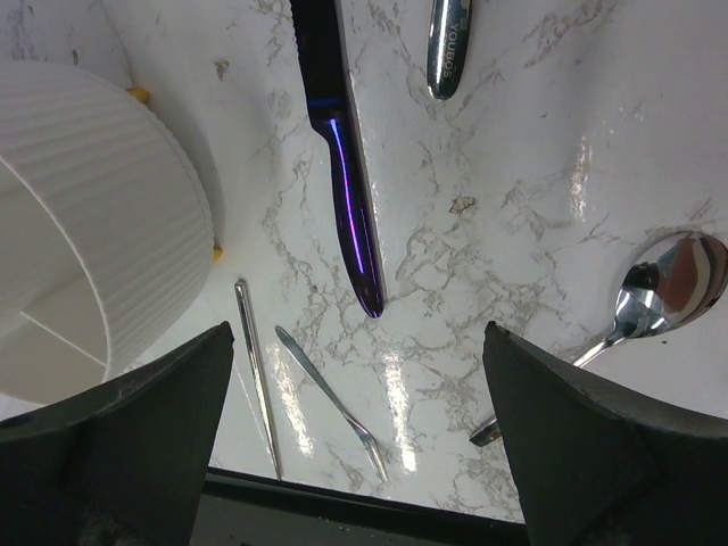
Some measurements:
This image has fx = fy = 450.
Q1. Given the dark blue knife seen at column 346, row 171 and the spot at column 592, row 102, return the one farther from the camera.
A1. the dark blue knife seen at column 346, row 171

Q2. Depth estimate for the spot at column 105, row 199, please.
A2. 16.6 centimetres

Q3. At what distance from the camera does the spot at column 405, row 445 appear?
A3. 29.3 centimetres

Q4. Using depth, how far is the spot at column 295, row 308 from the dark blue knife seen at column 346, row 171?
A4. 9.4 centimetres

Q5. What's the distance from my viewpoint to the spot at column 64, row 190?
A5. 15.3 centimetres

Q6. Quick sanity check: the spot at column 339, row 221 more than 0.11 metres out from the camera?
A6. yes

